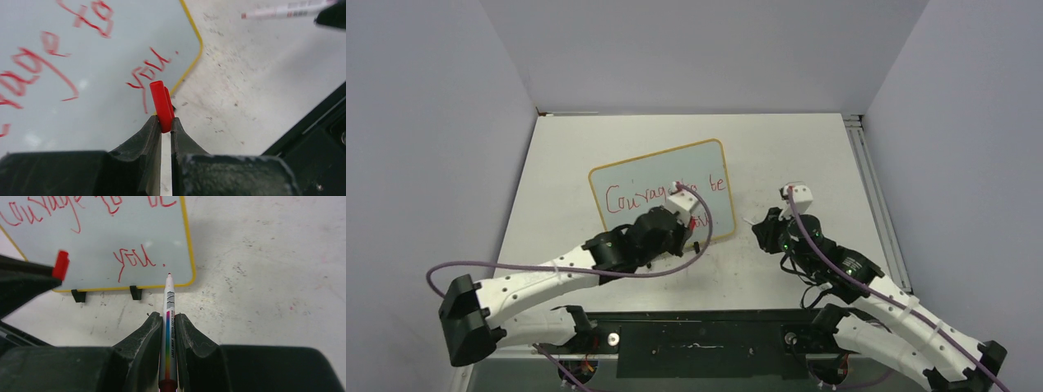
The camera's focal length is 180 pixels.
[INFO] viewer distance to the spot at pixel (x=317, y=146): 0.325 meters.
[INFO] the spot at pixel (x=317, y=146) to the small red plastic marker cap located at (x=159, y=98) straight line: 0.348 meters.
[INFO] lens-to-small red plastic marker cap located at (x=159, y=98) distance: 0.136 meters.
